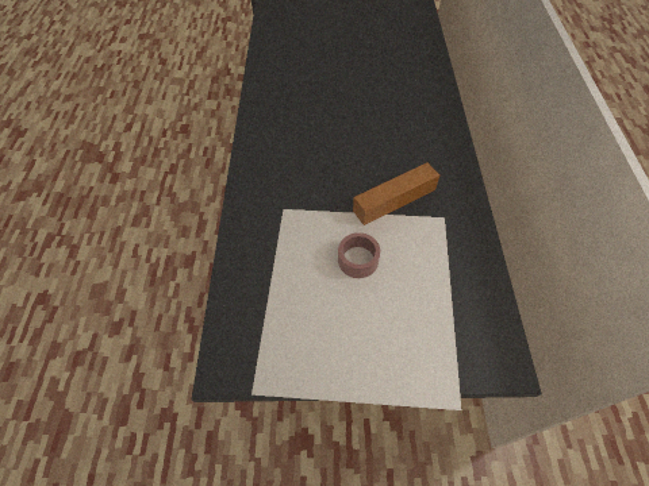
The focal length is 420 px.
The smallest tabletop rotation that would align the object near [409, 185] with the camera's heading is 62 degrees.
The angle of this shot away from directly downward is 33 degrees.
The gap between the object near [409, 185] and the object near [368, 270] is 2.1 inches.
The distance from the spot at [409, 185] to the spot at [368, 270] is 10.0 inches.
